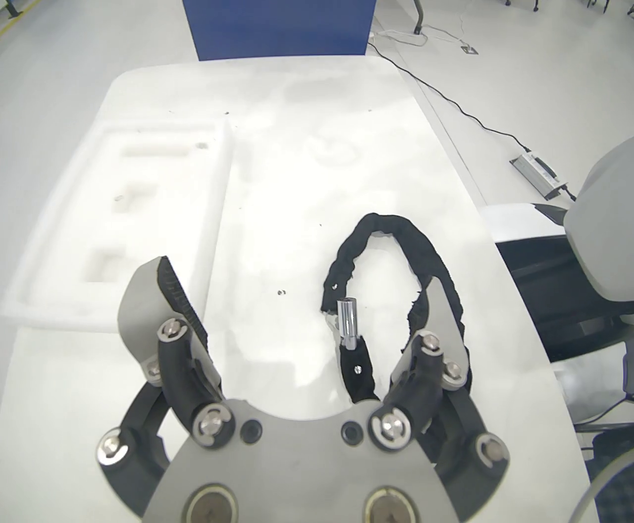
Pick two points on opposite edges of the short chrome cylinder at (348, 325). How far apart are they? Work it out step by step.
Physical size ~ 5.0 cm
Edge pixels: (345, 297), (351, 350)
Size in the image = sqrt((351 - 345)**2 + (350 - 297)**2) = 53 px
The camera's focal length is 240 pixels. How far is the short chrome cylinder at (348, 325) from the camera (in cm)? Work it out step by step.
Depth = focal length * physical size / size in the image = 240 * 5.0 / 53 = 22.6 cm
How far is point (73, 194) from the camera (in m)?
0.286
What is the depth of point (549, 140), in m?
1.365
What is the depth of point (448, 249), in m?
0.302
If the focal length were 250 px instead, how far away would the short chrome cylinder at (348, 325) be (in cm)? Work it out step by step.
Depth = focal length * physical size / size in the image = 250 * 5.0 / 53 = 23.6 cm
